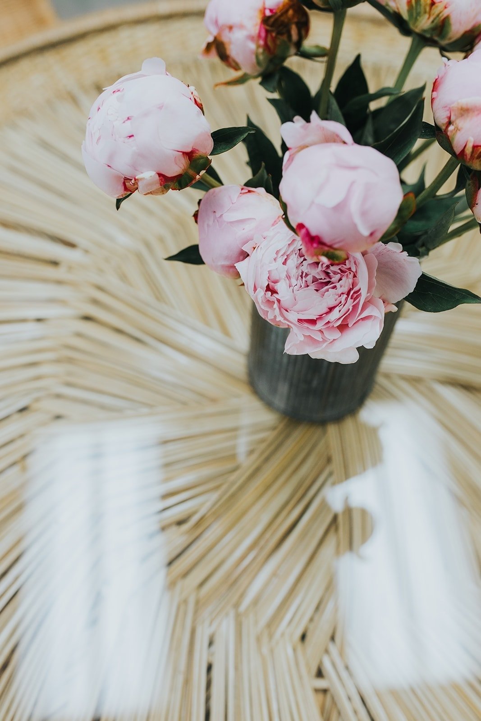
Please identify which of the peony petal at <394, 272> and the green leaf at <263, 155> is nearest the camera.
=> That would be the peony petal.
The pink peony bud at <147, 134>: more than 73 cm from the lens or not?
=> No.
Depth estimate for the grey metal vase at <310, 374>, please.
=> It's about 76.9 cm away.
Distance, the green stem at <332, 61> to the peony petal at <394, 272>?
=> They're about 17.9 cm apart.
